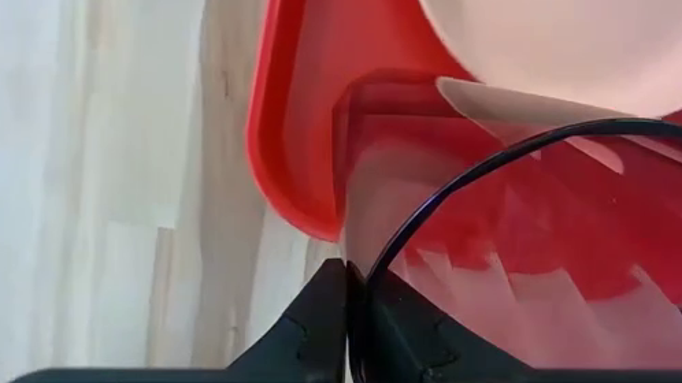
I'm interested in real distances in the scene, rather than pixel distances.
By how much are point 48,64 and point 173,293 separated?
0.17 meters

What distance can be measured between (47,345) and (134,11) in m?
0.23

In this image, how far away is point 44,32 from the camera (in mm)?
267

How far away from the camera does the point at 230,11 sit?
0.922ft

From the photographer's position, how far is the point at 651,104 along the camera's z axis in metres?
0.28

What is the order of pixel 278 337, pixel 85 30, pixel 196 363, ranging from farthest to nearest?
1. pixel 196 363
2. pixel 85 30
3. pixel 278 337

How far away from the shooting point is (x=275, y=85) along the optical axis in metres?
0.28

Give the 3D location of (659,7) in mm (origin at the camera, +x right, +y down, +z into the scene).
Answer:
(210, -122, 307)

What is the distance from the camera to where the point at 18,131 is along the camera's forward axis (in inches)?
10.59

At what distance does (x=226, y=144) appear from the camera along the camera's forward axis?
0.29 m

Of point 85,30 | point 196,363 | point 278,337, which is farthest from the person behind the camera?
point 196,363

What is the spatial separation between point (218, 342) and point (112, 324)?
0.234 ft

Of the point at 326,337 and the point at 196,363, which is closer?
the point at 326,337

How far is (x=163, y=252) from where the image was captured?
0.941 feet

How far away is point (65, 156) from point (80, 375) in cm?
29.0

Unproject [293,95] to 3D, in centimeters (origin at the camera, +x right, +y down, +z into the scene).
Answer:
(-3.1, -6.2, 28.7)

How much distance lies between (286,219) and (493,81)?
15.4 cm

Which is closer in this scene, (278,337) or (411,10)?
(278,337)

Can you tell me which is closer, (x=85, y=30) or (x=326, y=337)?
(x=326, y=337)

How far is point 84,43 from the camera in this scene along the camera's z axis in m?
0.27

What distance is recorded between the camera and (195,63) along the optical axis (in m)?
0.28

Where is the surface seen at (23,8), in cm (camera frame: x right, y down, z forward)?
(-19.7, -11.4, 26.4)
